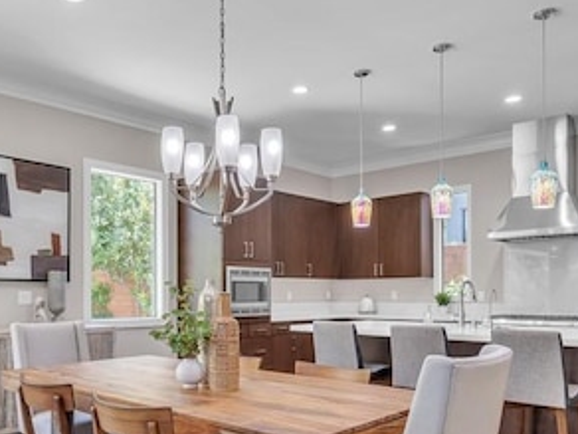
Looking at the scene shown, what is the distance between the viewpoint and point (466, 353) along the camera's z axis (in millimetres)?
3976

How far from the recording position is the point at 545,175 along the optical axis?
408cm

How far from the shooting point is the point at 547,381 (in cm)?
323

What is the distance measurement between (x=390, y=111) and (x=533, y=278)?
2.25 metres

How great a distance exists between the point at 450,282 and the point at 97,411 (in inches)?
218

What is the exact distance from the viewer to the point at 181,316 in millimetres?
2383

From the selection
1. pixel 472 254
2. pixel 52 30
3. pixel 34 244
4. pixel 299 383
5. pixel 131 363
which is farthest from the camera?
pixel 472 254

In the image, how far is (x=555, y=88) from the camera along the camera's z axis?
5239 millimetres

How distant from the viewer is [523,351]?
330cm

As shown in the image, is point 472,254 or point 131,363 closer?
point 131,363

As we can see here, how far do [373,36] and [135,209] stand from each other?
8.63ft

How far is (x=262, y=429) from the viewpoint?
165 centimetres

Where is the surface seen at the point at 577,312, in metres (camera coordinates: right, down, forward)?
(2.76, 0.96, 5.89)

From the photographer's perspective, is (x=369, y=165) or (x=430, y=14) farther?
(x=369, y=165)

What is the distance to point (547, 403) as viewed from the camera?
3.21m

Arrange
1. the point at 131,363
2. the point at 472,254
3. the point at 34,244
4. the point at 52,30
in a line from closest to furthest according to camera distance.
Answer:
the point at 131,363, the point at 52,30, the point at 34,244, the point at 472,254

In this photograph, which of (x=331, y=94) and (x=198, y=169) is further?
(x=331, y=94)

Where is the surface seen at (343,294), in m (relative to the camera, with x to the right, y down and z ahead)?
(0.69, 1.04, 7.70)

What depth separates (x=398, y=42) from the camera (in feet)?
13.9

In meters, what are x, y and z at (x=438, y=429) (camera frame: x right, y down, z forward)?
(0.40, 0.58, 1.56)

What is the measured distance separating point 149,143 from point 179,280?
134 centimetres

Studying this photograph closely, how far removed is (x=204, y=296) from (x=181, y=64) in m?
2.48

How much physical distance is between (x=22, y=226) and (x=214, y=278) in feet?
5.91
